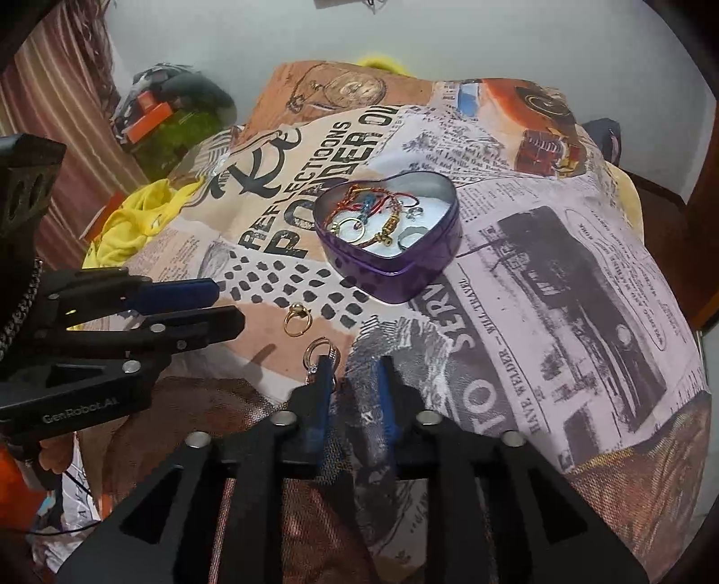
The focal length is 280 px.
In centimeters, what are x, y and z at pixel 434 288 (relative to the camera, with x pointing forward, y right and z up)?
(16.0, 5.0, 0.5)

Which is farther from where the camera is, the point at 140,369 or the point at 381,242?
the point at 381,242

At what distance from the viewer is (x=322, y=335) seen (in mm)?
160

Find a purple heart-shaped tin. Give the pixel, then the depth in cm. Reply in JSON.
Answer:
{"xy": [405, 279], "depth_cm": 14.8}

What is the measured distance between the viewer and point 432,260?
155 millimetres

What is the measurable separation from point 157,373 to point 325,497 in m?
0.090

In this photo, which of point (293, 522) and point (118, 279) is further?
point (118, 279)

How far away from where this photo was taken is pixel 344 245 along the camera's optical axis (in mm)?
160

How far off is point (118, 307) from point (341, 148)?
266mm

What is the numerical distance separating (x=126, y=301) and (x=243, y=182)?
0.205 meters

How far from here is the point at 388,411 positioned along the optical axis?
0.083 m

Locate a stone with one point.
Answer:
(320, 351)

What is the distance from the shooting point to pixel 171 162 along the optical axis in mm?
1224

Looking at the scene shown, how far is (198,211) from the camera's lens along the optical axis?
0.251 meters

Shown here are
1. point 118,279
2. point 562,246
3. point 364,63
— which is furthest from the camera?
point 364,63

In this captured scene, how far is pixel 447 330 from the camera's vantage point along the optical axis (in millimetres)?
138

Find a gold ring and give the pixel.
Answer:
(298, 320)

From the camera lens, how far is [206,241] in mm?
218

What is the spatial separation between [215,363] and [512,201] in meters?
0.248

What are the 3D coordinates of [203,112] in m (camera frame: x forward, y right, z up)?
(1.237, -0.894, 1.129)
